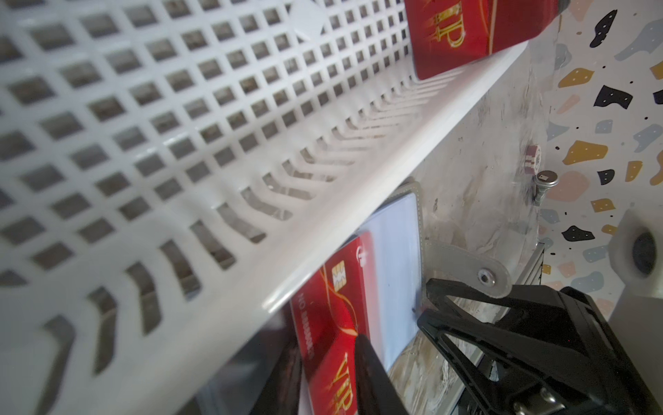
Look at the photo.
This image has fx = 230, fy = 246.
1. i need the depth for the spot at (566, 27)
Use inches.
15.5
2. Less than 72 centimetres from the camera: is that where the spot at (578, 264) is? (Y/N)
Y
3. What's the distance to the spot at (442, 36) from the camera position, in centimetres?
12.0
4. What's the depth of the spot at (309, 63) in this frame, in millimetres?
93
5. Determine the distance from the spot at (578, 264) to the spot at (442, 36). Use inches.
23.7
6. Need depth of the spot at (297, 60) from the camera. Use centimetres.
8.9
